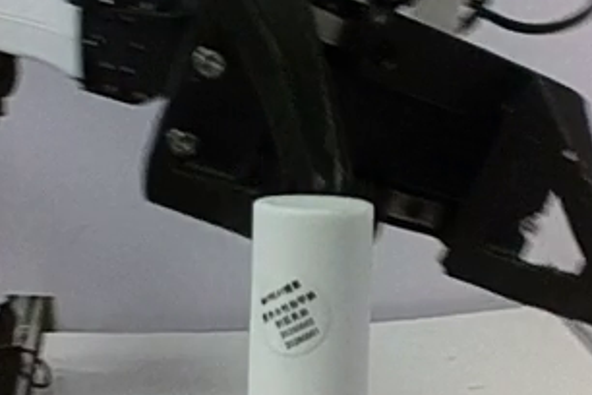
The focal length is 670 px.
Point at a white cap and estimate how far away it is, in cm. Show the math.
Pixel: (310, 239)
Opposite edges: (252, 316), (368, 319)
Span in pixels = sqrt((368 - 252)^2 + (319 - 316)^2) = 116 px
Actual span: about 1.5 cm
Depth = focal length * actual span / span in pixels = 670 * 1.5 / 116 = 8.7 cm
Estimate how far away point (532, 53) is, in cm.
82.5
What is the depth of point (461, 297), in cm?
91.5
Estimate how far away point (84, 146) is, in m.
0.742
